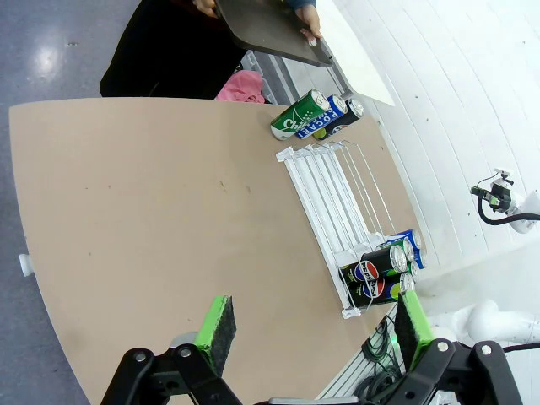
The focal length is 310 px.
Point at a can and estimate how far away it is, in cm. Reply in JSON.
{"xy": [314, 105], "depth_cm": 56.2}
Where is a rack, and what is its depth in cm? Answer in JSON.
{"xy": [332, 177], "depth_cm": 74.3}
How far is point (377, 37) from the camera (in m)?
1.918
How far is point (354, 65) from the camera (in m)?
1.285
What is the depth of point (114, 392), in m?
0.074
